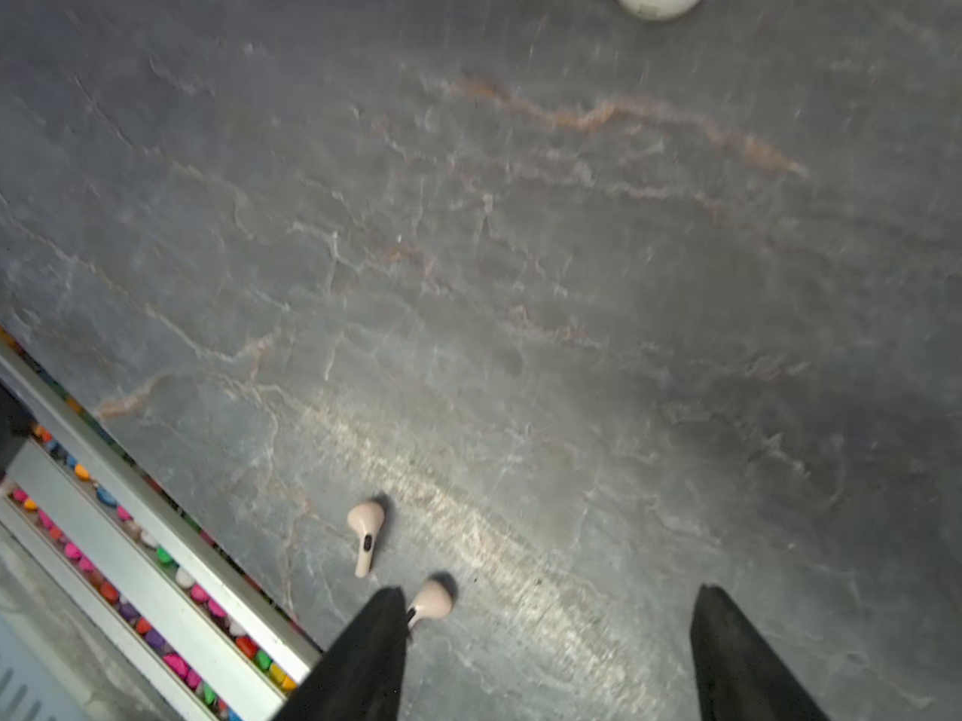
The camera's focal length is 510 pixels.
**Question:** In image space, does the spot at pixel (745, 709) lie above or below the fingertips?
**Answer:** below

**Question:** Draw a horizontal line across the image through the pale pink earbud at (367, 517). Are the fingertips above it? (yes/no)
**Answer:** no

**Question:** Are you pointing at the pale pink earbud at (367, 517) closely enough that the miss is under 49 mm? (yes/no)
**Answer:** no

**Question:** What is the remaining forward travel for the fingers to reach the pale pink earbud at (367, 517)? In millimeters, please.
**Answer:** 106 mm

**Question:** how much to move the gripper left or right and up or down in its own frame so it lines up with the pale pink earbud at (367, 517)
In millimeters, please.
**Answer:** 79 mm to the left, 87 mm down

